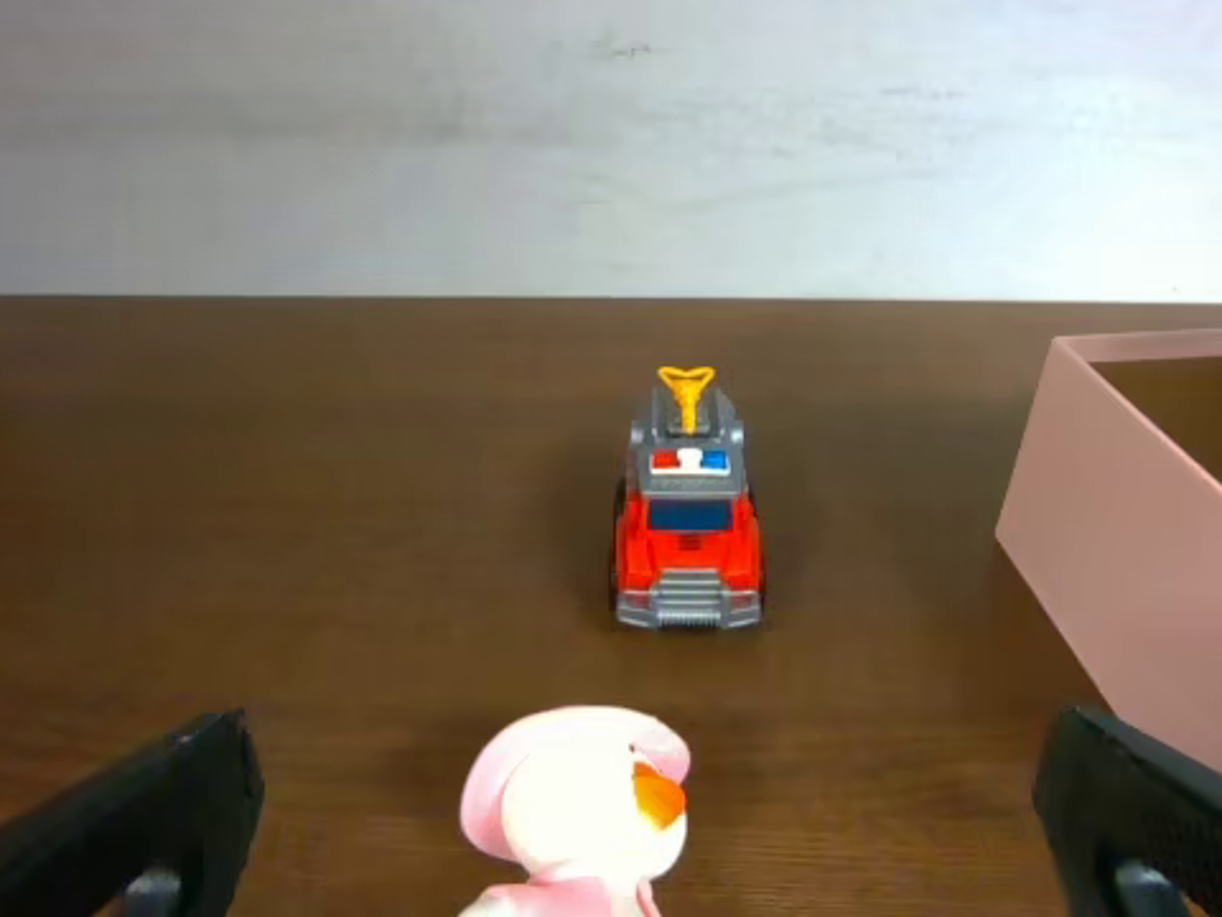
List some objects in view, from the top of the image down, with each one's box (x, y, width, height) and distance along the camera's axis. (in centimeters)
1. red toy truck: [611, 367, 155, 262]; 32.5 cm
2. pink plush toy: [461, 708, 229, 209]; 22.9 cm

